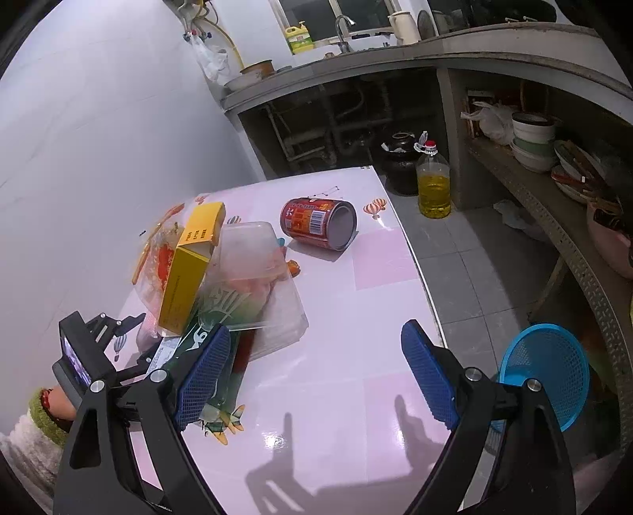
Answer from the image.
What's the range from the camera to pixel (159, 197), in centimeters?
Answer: 60.5 cm
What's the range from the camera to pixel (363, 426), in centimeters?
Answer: 16.1 cm
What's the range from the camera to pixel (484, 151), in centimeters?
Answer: 64.4 cm
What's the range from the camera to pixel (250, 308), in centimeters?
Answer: 23.0 cm
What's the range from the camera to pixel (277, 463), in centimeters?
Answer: 15.2 cm
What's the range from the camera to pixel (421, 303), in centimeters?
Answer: 22.8 cm
